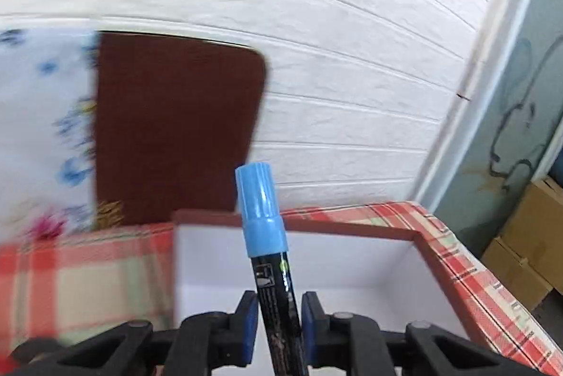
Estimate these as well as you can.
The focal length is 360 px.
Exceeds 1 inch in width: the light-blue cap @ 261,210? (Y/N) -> N
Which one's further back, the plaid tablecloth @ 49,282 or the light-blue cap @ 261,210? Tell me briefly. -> The more distant is the plaid tablecloth.
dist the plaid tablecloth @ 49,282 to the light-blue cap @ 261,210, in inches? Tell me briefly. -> About 11.8 inches apart.
